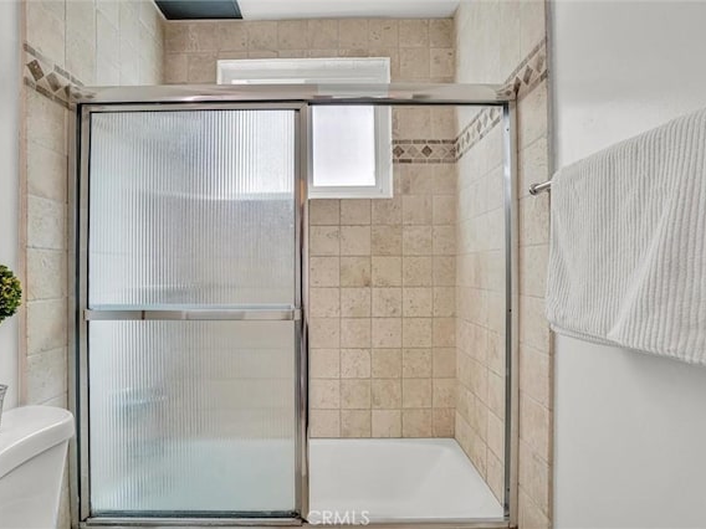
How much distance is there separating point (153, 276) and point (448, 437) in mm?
1702

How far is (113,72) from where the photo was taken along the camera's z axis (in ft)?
6.14

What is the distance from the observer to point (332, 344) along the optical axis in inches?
97.4

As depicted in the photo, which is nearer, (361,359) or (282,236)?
(282,236)

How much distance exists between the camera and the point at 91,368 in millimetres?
1549

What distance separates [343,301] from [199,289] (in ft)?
3.41

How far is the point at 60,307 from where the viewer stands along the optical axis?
1.50 metres

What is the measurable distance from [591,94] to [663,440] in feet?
2.48

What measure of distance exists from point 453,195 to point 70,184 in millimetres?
1704

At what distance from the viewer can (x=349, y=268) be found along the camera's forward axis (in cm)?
246

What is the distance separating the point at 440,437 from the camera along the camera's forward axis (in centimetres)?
247

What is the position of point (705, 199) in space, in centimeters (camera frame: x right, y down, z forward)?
(49, -9, 67)

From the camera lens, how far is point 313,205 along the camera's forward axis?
2.44 metres

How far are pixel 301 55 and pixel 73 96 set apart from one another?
122 centimetres

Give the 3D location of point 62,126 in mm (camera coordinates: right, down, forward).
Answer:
(-938, -448, 1522)

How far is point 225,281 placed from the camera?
153cm

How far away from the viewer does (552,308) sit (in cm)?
111

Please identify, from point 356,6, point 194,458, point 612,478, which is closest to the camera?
point 612,478

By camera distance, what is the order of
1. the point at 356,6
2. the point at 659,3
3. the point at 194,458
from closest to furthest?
the point at 659,3 < the point at 194,458 < the point at 356,6

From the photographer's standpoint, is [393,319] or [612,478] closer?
[612,478]

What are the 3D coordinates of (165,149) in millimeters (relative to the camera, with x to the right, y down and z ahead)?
(-610, -374, 1543)

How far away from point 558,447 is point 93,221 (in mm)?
1552

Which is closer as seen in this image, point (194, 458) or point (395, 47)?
point (194, 458)
